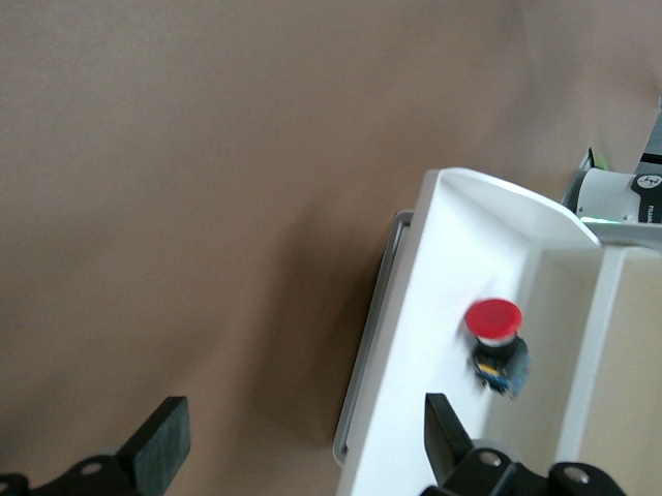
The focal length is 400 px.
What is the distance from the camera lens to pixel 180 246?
0.30m

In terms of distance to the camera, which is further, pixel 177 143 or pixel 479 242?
pixel 479 242

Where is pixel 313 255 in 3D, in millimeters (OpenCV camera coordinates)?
(-20, 3, 388)

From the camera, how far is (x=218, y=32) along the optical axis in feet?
0.97

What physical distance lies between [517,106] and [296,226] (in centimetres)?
44.8

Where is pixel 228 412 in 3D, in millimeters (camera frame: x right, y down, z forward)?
(-93, 140, 349)

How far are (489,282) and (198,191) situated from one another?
24.1cm

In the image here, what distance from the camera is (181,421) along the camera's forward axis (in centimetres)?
14.5

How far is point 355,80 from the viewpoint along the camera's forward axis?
0.39 meters

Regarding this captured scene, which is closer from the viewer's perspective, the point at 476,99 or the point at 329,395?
the point at 329,395

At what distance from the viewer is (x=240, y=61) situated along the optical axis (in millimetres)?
309

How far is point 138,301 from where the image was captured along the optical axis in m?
0.28

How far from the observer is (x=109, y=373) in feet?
0.91

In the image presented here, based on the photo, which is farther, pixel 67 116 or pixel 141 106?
pixel 141 106

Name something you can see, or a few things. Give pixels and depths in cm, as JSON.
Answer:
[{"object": "drawer", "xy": [414, 342], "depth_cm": 27.6}, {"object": "button", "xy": [495, 331], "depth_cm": 30.4}]

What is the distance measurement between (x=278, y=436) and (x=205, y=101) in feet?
1.02

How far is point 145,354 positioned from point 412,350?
19.4cm

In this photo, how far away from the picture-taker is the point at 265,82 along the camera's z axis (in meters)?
0.33
